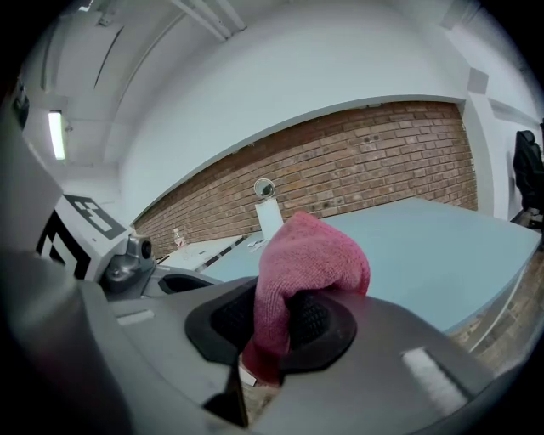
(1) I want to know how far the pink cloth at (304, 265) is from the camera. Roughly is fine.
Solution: 3 in.
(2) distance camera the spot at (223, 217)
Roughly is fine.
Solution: 44 in.
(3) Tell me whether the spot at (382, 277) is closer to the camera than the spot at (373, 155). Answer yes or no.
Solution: Yes.
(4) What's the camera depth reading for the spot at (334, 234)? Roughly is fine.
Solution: 4 in.
